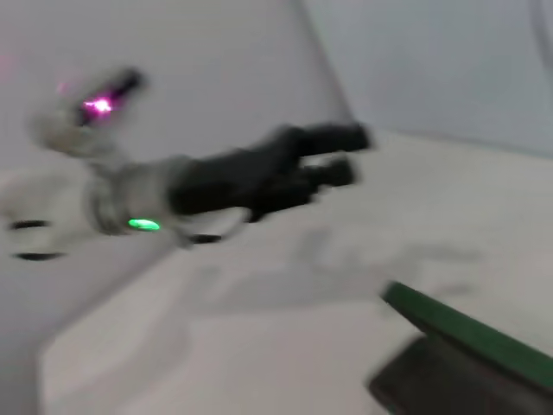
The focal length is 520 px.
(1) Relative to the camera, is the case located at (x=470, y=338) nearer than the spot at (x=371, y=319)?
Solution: Yep.
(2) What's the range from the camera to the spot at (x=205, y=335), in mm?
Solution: Around 560 mm.
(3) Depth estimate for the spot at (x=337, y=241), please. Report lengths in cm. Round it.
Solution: Around 59 cm.
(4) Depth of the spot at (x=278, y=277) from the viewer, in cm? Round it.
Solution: Around 58 cm.
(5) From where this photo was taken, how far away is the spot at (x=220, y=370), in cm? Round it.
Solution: Around 50 cm.
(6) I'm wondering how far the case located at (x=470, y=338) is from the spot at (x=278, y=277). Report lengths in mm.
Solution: Around 289 mm.
